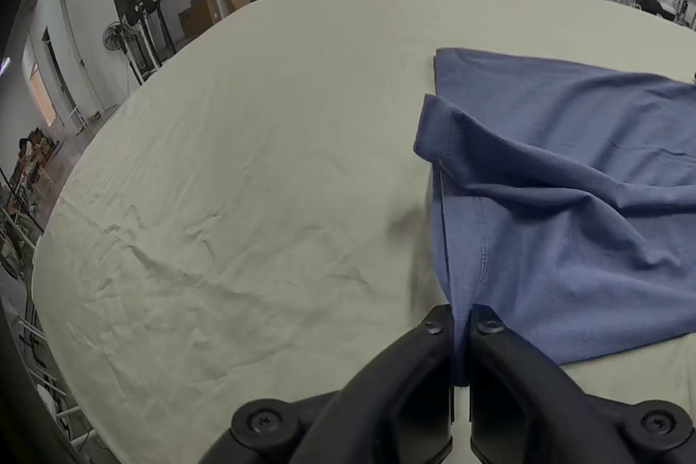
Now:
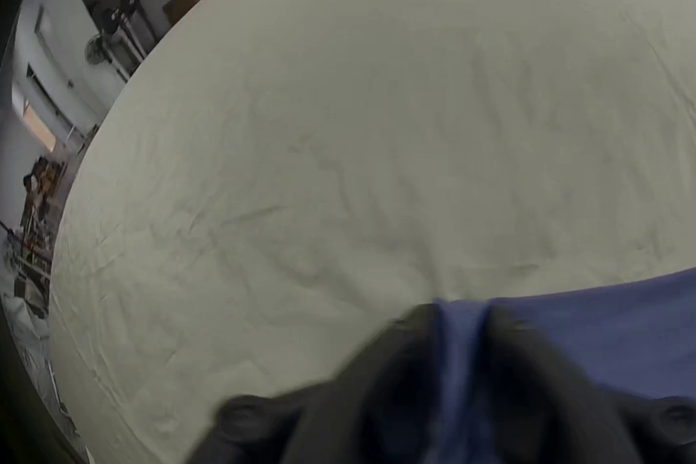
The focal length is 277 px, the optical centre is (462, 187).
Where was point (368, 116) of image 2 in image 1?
[410, 70]
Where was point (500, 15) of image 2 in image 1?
[485, 37]
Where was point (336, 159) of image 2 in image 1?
[393, 84]
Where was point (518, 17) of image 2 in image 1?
[496, 38]
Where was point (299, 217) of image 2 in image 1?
[370, 102]
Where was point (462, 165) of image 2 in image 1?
[460, 89]
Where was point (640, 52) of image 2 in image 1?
[571, 57]
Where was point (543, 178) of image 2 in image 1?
[500, 96]
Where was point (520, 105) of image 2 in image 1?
[491, 72]
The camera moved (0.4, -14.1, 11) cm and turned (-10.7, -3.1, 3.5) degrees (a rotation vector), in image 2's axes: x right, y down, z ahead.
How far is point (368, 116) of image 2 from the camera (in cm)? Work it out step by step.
Same point in image 1: (410, 70)
Lens distortion: too large to triangulate
Depth by eye ≈ 16.2 cm
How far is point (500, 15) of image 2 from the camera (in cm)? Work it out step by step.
Same point in image 1: (485, 37)
Lens distortion: too large to triangulate
Depth by eye ≈ 21.8 cm
